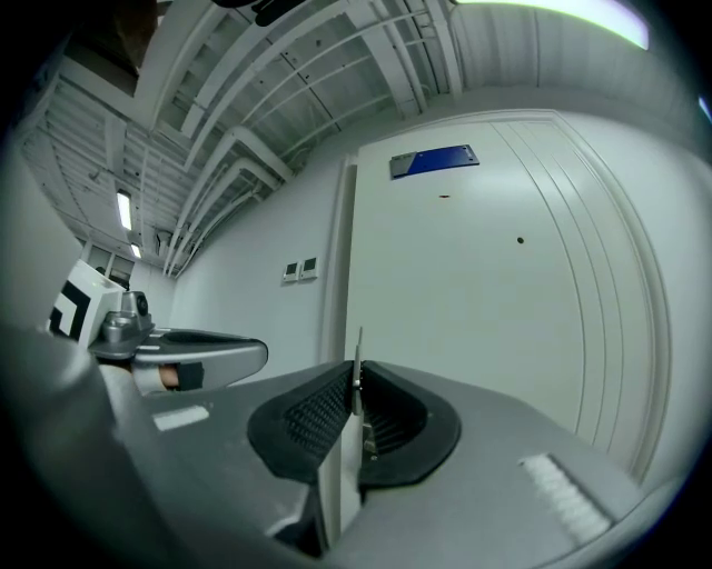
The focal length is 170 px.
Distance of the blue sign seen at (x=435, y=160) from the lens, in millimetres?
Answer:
Around 433 millimetres.
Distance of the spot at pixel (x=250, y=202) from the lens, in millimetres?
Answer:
Around 1260 millimetres.
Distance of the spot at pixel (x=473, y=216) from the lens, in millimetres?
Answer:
Around 347 millimetres.
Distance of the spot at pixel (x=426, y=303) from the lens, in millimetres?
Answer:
Around 342 millimetres.
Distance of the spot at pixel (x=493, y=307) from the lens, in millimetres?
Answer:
Around 283 millimetres.
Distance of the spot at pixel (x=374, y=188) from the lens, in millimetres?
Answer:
Around 498 millimetres.
